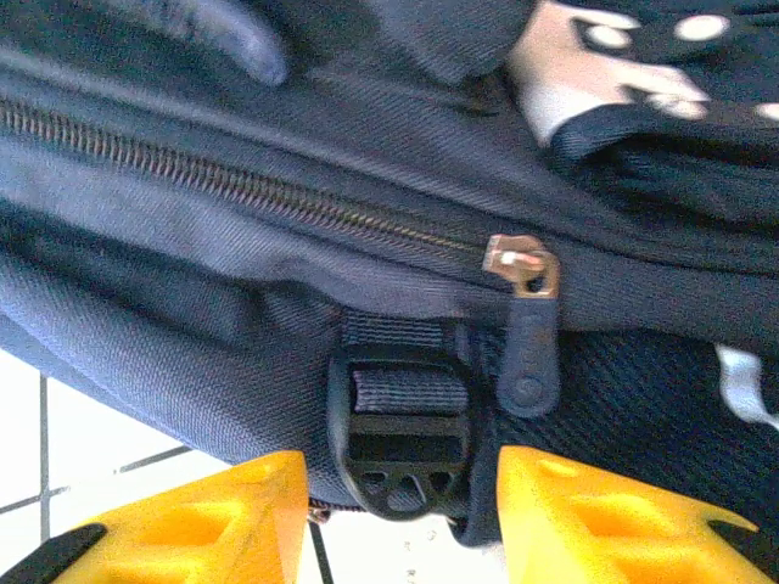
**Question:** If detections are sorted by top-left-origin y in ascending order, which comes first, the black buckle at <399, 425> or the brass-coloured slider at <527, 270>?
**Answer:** the brass-coloured slider

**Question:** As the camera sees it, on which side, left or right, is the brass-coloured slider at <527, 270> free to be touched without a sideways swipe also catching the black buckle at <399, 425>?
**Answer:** right

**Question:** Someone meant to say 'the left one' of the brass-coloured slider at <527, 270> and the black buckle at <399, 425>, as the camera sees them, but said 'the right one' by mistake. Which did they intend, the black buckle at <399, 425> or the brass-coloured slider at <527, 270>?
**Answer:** the black buckle

